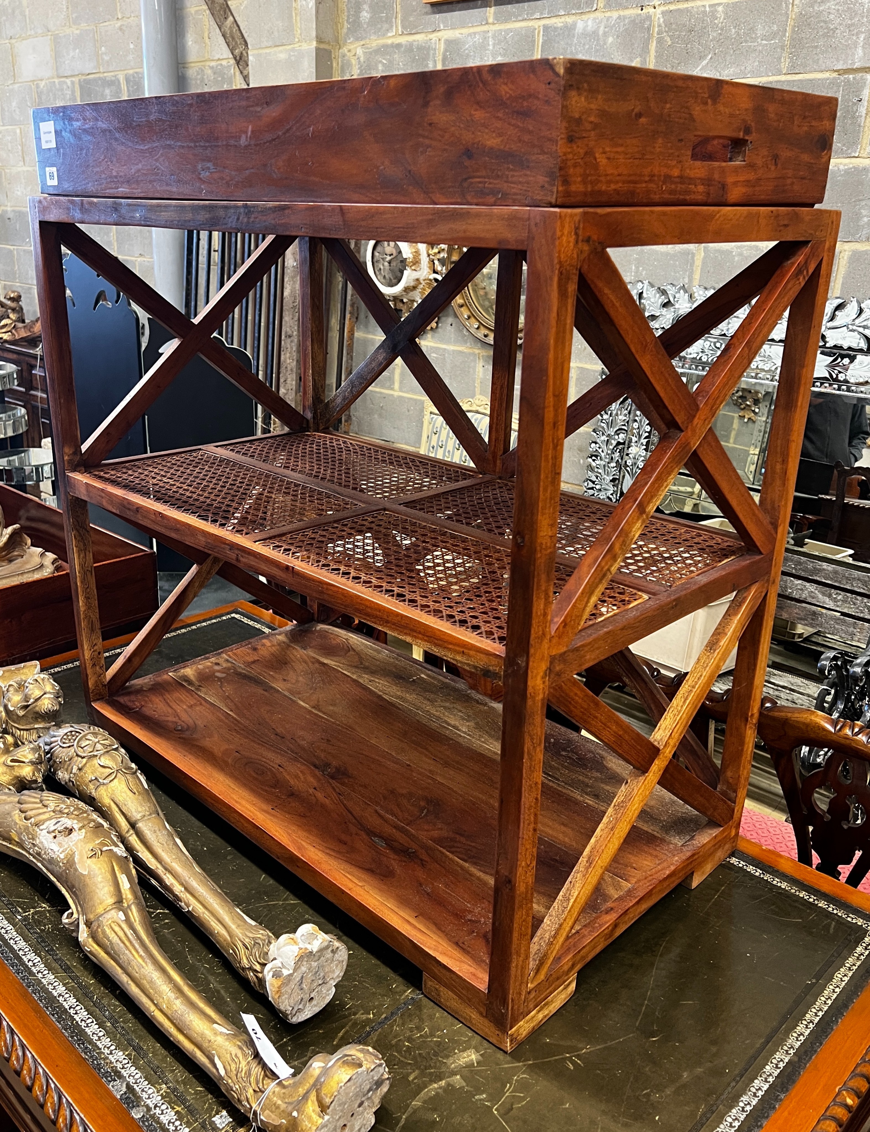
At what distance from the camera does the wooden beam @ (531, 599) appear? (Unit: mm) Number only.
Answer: 1133
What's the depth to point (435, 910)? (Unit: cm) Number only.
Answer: 137.4
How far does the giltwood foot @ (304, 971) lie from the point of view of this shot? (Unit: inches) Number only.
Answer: 49.3
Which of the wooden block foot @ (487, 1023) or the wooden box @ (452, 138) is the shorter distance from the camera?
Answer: wooden box
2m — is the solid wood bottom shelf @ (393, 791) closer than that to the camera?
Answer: Yep.
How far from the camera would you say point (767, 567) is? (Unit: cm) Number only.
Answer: 143.8
